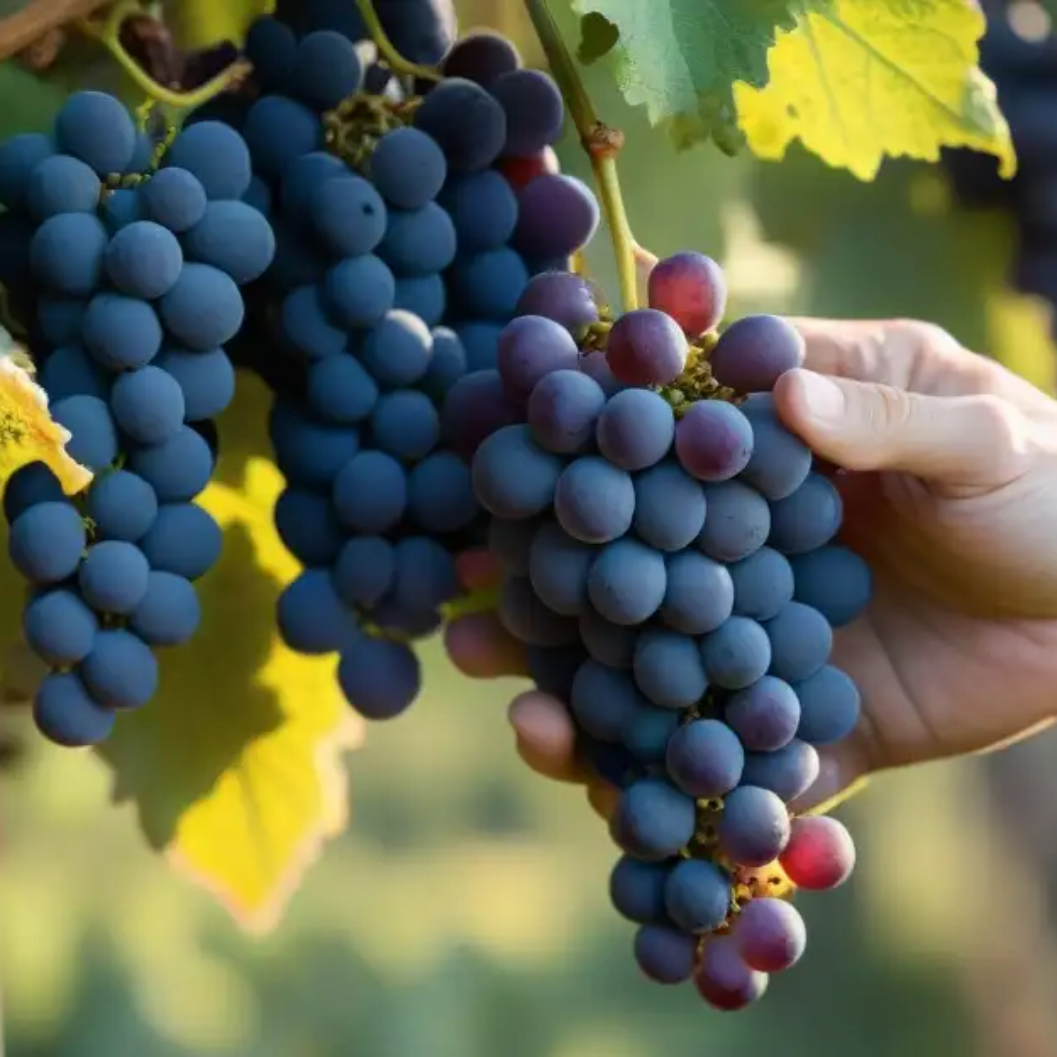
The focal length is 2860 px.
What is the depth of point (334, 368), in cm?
60.8
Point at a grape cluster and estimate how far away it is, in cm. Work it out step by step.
Position in the image: (673, 602)
Edges: (590, 285), (756, 993)
Apparent size = √((756 - 590)² + (993 - 285)²) = 727 px
Real size ≈ 14.7 cm
Distance = focal length × real size / apparent size = 2860 × 14.7 / 727 = 57.8 cm
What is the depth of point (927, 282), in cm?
101.7
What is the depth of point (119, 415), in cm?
57.1
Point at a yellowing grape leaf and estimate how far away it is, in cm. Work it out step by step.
Position in the image: (241, 729)
Edges: (237, 917), (251, 461)
Apparent size = √((251 - 237)² + (917 - 461)²) = 456 px
Real size ≈ 11.1 cm
Distance = focal length × real size / apparent size = 2860 × 11.1 / 456 = 69.6 cm
